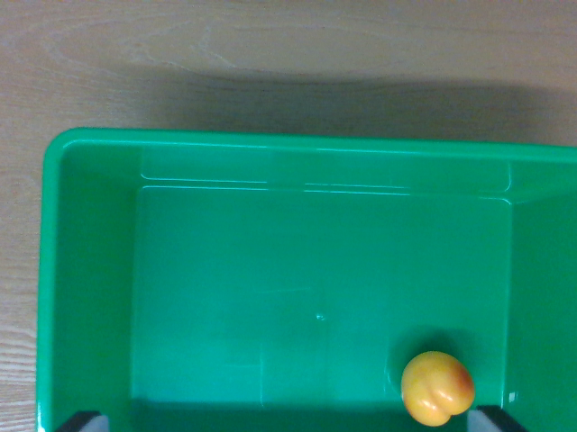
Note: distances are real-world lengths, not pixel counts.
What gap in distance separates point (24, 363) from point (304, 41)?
387mm

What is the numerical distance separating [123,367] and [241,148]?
0.236m

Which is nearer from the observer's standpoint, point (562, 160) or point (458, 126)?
point (562, 160)

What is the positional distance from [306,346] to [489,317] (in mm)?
171

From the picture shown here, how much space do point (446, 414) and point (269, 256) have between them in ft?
1.239

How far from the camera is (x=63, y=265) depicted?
1.272 feet

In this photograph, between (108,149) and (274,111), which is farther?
(274,111)

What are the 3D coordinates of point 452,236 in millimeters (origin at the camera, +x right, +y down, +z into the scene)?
(147, 13, 508)

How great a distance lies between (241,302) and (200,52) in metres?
0.231

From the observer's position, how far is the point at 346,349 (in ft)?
1.666

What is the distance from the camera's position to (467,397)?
458 mm

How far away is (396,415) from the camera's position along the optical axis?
1.675ft

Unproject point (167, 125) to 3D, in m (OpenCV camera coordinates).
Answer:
(-0.114, -0.088, 0.503)

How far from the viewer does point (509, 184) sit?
18.39 inches

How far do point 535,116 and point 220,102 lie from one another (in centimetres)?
29.0

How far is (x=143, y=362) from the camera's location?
1.637 ft

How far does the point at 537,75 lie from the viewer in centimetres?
51.0

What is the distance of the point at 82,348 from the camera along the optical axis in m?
0.416

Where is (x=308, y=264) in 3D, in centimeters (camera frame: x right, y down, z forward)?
(1.5, 3.9, 50.4)

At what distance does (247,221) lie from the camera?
1.643 feet

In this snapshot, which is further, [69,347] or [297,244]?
[297,244]
